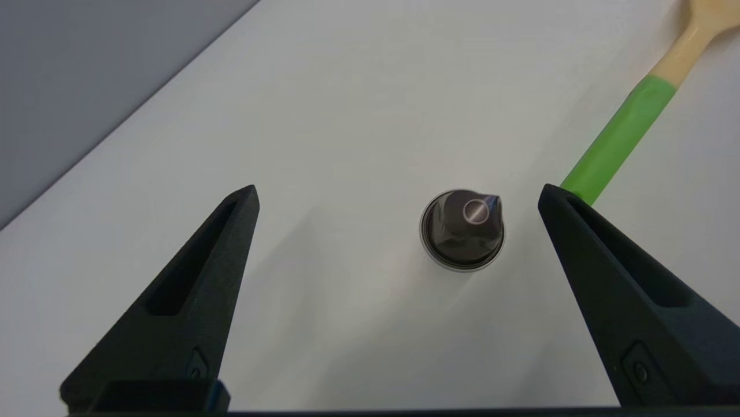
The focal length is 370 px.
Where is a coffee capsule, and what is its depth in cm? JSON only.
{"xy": [463, 230], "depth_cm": 14.1}
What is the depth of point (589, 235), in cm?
9.2
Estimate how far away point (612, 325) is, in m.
0.085
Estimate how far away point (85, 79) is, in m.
0.176
